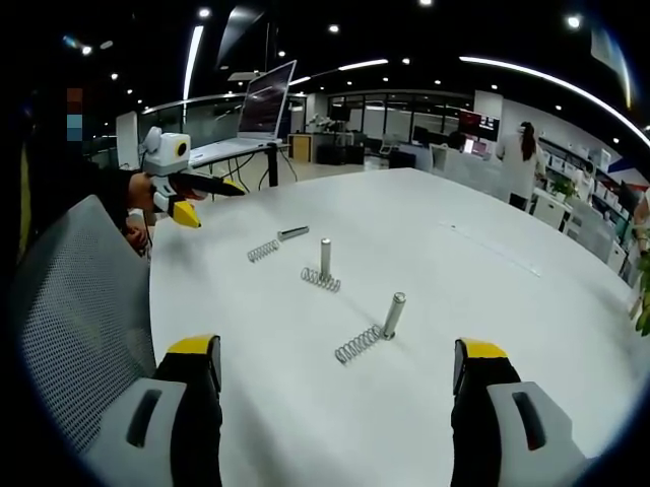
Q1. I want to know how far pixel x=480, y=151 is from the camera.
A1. About 2403 mm

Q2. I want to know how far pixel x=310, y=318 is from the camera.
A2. About 227 mm

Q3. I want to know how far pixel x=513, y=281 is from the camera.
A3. About 279 mm

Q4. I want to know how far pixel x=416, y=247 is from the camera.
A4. About 366 mm

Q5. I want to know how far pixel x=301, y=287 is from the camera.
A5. About 268 mm

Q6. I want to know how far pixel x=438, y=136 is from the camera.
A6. About 4112 mm

